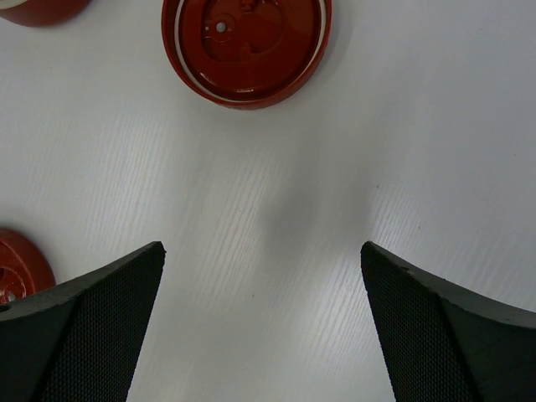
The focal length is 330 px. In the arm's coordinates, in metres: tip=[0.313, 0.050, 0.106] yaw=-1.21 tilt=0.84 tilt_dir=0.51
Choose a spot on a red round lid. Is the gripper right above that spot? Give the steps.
Red round lid: pixel (27, 274)
Spot straight below the gripper: (282, 226)
Error right in the image ≈ -0.208 m
Error up in the image ≈ -0.044 m
Image right, in the arm's axes = (cos(yaw), sin(yaw)) = (cos(-1.21), sin(-1.21)) = (0.353, -0.936)
Image up, in the arm's axes = (-sin(yaw), cos(yaw)) = (0.936, 0.353)
Move = error right · image right + error up · image up = -0.208 · (0.353, -0.936) + (-0.044) · (0.936, 0.353) = (-0.115, 0.179) m
New position = tip + move = (0.313, 0.050) + (-0.115, 0.179) = (0.198, 0.229) m
Distance to move = √((-0.115)² + 0.179²) = 0.213 m
Lined up (within 0.02 m)? 0.213 ≥ 0.02, so no
